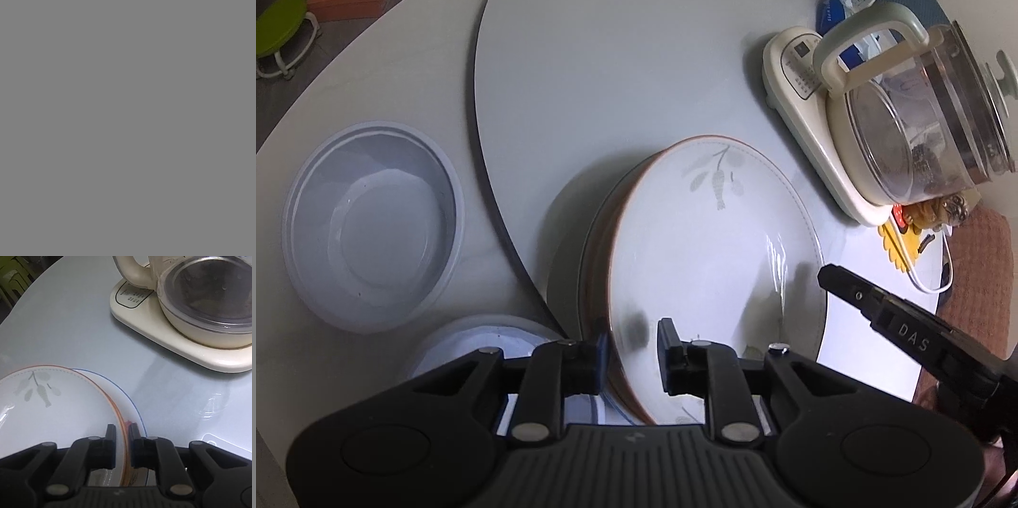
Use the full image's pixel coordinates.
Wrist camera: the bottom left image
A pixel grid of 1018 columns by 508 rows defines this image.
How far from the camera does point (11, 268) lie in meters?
1.18

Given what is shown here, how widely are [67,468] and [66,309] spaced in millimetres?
345

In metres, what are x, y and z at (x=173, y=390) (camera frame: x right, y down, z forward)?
(0.054, 0.010, 0.234)

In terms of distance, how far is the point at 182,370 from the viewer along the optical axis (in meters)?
0.24

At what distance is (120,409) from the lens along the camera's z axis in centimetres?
16.8

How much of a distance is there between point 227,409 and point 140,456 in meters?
0.15

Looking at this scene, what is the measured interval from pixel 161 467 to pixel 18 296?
5.498 ft

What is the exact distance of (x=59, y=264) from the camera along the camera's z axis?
468 mm

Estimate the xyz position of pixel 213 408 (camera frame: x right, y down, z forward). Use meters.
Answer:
(0.096, 0.029, 0.214)

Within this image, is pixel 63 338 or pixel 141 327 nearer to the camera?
pixel 141 327

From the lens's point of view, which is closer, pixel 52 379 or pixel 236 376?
pixel 52 379

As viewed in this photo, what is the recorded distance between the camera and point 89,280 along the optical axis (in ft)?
1.28

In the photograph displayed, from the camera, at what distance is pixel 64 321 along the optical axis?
342 mm

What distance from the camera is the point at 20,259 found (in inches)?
48.01

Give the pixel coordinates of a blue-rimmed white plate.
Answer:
[131, 402]

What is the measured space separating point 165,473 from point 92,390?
12.1 cm

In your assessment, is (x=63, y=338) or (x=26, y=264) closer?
(x=63, y=338)

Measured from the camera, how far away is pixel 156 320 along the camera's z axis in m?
0.24
